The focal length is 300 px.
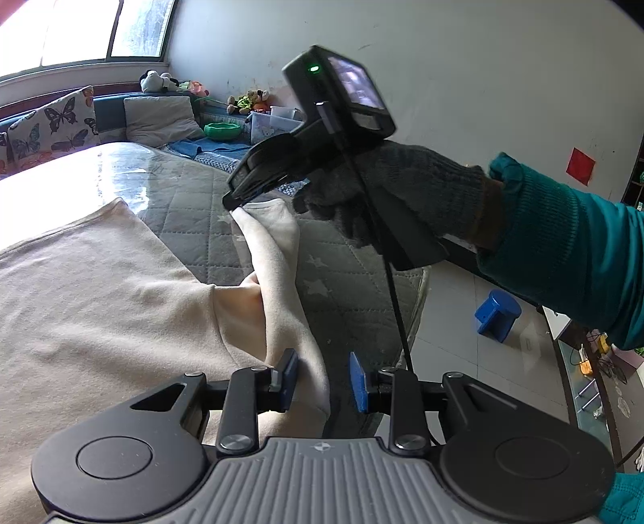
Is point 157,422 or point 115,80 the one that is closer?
point 157,422

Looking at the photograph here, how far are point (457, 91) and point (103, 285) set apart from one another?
194.6cm

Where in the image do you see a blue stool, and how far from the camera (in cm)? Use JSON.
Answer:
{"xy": [497, 315], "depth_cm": 138.1}

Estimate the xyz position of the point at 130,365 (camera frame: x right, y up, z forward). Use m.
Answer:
(-0.111, -0.047, 0.141)

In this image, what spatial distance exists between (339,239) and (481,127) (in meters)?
1.72

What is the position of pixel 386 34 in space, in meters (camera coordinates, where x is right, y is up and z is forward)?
(0.396, 1.582, 1.361)

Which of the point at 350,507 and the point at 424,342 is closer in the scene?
the point at 350,507

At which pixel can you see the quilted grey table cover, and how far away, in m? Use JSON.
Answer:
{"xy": [193, 218], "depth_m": 0.287}

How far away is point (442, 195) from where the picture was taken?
6.83 inches

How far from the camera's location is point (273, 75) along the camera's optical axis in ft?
5.80

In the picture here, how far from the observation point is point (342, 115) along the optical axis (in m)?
0.16

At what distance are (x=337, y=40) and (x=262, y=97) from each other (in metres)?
0.69

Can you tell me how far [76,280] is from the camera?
174mm

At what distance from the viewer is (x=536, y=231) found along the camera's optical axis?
16.2cm

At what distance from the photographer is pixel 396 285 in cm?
29.1

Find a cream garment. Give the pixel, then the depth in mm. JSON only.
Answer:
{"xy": [100, 306], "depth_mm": 166}

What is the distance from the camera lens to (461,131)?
1.51 metres

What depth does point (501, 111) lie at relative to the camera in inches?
52.82

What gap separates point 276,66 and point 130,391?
7.546ft

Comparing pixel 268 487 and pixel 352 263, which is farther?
pixel 352 263
